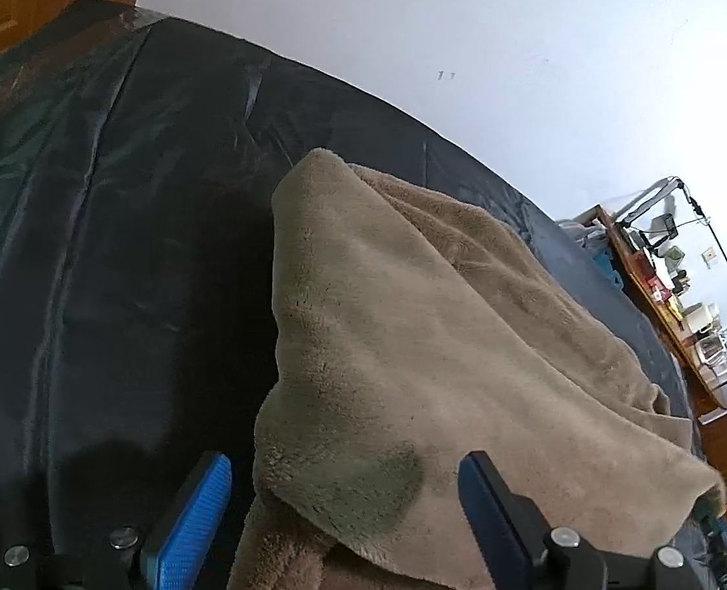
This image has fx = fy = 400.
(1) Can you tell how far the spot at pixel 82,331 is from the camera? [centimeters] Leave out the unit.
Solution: 12.9
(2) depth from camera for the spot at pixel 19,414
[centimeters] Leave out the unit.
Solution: 9.8
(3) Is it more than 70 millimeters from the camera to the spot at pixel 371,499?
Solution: yes
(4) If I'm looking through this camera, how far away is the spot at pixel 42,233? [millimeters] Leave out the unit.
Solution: 137
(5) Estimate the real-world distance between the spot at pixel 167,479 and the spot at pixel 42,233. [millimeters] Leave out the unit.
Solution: 122
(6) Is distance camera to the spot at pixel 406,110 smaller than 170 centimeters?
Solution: yes
